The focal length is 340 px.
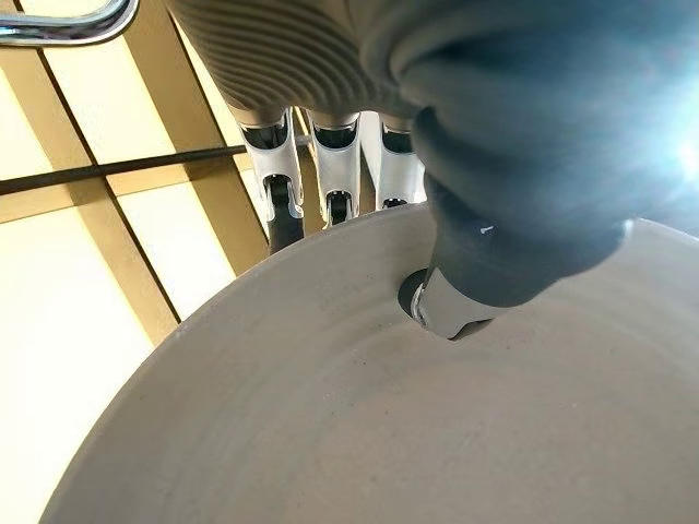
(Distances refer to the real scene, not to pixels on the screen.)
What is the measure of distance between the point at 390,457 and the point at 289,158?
0.10 metres

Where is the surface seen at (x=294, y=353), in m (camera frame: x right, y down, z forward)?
(-0.016, 0.018, 0.085)

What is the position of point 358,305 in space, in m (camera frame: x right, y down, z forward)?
(0.000, 0.006, 0.090)

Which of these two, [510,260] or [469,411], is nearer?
[510,260]

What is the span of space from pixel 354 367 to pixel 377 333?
1.2 centimetres

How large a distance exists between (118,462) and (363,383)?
0.188ft

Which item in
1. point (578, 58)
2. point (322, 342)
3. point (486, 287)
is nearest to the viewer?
point (578, 58)

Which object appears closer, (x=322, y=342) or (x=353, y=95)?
(x=353, y=95)

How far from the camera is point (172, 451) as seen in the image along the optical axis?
0.07 metres

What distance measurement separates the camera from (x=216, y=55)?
6.0 centimetres

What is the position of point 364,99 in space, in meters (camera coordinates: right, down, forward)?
(0.001, -0.034, 0.063)

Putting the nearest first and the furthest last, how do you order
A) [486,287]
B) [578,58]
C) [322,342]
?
[578,58] < [486,287] < [322,342]

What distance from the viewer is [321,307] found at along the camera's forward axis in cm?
8.6

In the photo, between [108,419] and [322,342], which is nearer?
[108,419]

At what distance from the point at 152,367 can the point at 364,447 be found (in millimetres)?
58

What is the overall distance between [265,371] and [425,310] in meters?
0.04

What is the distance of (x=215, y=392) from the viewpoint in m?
0.07

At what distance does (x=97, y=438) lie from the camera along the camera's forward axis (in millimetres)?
61

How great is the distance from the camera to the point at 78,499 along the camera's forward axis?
6.0 centimetres

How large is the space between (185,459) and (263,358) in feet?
0.08

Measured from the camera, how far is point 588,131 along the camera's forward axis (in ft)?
0.13

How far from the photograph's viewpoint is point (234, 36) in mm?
56

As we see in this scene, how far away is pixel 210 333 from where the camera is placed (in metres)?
0.07
